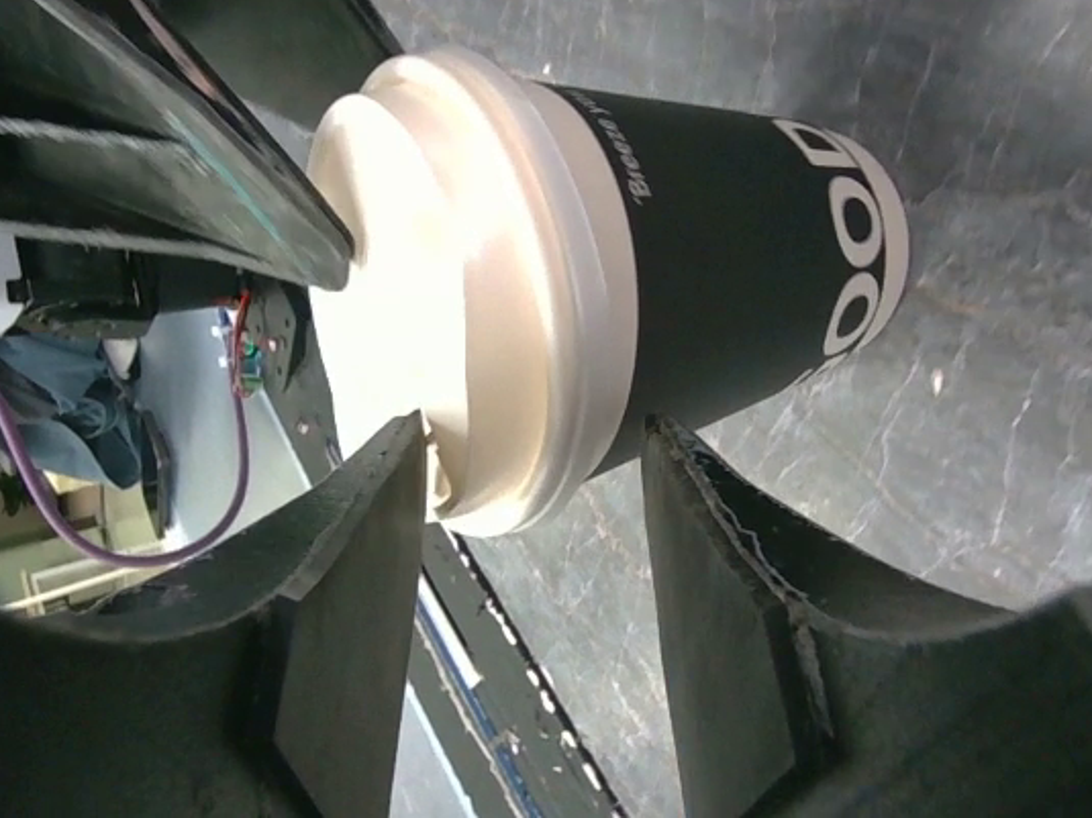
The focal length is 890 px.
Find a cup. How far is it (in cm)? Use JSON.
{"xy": [633, 251], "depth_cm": 14.0}
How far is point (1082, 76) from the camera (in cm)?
16.9
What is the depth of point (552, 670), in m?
0.36
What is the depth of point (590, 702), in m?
0.34
